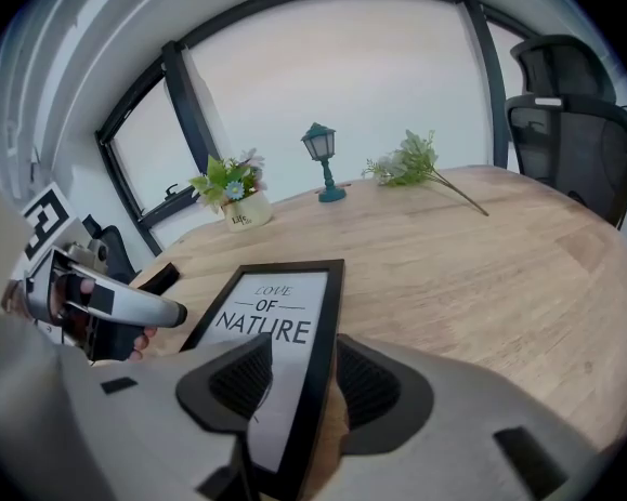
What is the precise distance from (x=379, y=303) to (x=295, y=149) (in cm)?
83.3

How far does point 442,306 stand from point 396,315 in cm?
4.2

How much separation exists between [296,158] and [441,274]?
824mm

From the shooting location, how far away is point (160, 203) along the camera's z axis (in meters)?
0.87

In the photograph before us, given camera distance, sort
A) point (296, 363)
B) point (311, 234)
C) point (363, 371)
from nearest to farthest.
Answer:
point (363, 371), point (296, 363), point (311, 234)

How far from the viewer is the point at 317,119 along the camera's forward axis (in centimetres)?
65.9

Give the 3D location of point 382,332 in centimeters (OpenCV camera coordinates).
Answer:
(5.5, 6.4, 11.5)

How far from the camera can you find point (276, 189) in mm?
861

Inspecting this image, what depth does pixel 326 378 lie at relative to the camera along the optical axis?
0.09m

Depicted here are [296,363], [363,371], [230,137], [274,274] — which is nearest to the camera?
[363,371]

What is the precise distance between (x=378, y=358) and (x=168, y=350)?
9.10 inches

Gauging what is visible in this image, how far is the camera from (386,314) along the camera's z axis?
12.7cm

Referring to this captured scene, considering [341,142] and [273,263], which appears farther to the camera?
[341,142]

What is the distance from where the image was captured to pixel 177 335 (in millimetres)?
154

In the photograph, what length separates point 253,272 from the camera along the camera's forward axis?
0.696 ft

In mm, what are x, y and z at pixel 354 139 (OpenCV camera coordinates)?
(205, -543, 701)

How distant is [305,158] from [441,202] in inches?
27.02

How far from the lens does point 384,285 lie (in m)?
0.15

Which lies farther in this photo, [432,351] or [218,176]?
[218,176]

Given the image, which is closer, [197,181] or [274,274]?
[274,274]

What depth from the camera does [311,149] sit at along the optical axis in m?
0.35

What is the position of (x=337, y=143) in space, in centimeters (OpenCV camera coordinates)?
(12.1, -52.4, 71.7)

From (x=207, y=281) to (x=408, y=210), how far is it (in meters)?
0.37
